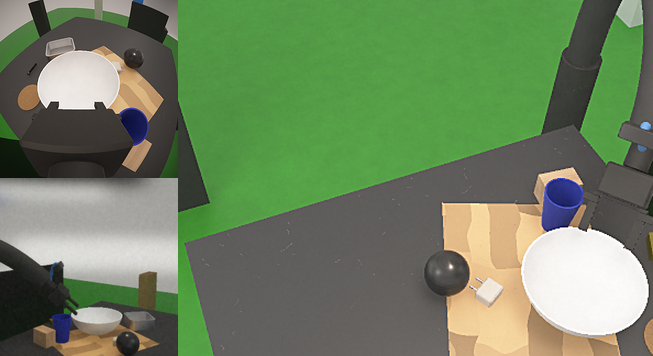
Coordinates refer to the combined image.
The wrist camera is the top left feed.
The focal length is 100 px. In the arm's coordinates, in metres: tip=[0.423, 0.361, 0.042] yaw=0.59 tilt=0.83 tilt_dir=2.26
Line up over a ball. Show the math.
Ball: at (133, 58)
Where the gripper would land if lowered straight down: (79, 113)
Offset right in the picture ≈ 0.171 m
Offset up in the picture ≈ 0.146 m
Picture right, in the arm's axes = (cos(yaw), sin(yaw)) = (cos(0.59), sin(0.59)) = (0.831, 0.556)
Picture up, in the arm's axes = (-sin(yaw), cos(yaw)) = (-0.556, 0.831)
Move = offset right × picture right + offset up × picture up = 0.171 × (0.831, 0.556) + 0.146 × (-0.556, 0.831) = (0.061, 0.216) m
New position = tip + move = (0.423, 0.361) + (0.061, 0.216) = (0.484, 0.577) m
Length of the move = √(0.061² + 0.216²) = 0.224 m
Lined up before the move (within 0.02 m)? 0.224 ≥ 0.02, so no
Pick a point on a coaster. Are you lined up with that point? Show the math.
Coaster: at (29, 98)
Where the gripper would land if lowered straight down: (79, 113)
Offset right in the picture ≈ -0.159 m
Offset up in the picture ≈ 0.051 m
Picture right, in the arm's axes = (cos(yaw), sin(yaw)) = (cos(0.59), sin(0.59)) = (0.831, 0.556)
Picture up, in the arm's axes = (-sin(yaw), cos(yaw)) = (-0.556, 0.831)
Move = offset right × picture right + offset up × picture up = -0.159 × (0.831, 0.556) + 0.051 × (-0.556, 0.831) = (-0.160, -0.046) m
New position = tip + move = (0.423, 0.361) + (-0.160, -0.046) = (0.263, 0.315) m
Length of the move = √((-0.160)² + (-0.046)²) = 0.166 m
Lined up (within 0.02 m)? 0.166 ≥ 0.02, so no
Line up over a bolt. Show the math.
Bolt: at (32, 69)
Where the gripper would land if lowered straight down: (79, 113)
Offset right in the picture ≈ -0.180 m
Offset up in the picture ≈ 0.169 m
Picture right, in the arm's axes = (cos(yaw), sin(yaw)) = (cos(0.59), sin(0.59)) = (0.831, 0.556)
Picture up, in the arm's axes = (-sin(yaw), cos(yaw)) = (-0.556, 0.831)
Move = offset right × picture right + offset up × picture up = -0.180 × (0.831, 0.556) + 0.169 × (-0.556, 0.831) = (-0.244, 0.040) m
New position = tip + move = (0.423, 0.361) + (-0.244, 0.040) = (0.179, 0.401) m
Length of the move = √((-0.244)² + 0.040²) = 0.247 m
Lined up before the move (within 0.02 m)? 0.247 ≥ 0.02, so no
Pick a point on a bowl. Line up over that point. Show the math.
Bowl: at (78, 81)
Where the gripper would land if lowered straight down: (79, 113)
Offset right in the picture ≈ -0.002 m
Offset up in the picture ≈ 0.103 m
Picture right, in the arm's axes = (cos(yaw), sin(yaw)) = (cos(0.59), sin(0.59)) = (0.831, 0.556)
Picture up, in the arm's axes = (-sin(yaw), cos(yaw)) = (-0.556, 0.831)
Move = offset right × picture right + offset up × picture up = -0.002 × (0.831, 0.556) + 0.103 × (-0.556, 0.831) = (-0.059, 0.084) m
New position = tip + move = (0.423, 0.361) + (-0.059, 0.084) = (0.364, 0.445) m
Length of the move = √((-0.059)² + 0.084²) = 0.103 m
Lined up before the move (within 0.02 m)? 0.103 ≥ 0.02, so no
